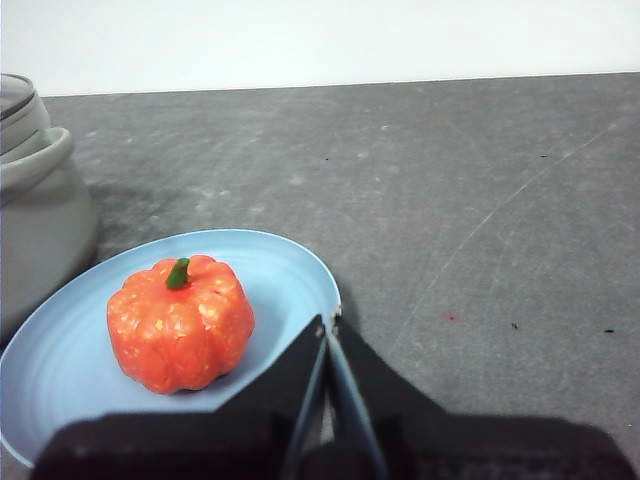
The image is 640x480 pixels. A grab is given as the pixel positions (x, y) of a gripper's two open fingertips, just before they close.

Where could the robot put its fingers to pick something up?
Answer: [[97, 350], [254, 287]]

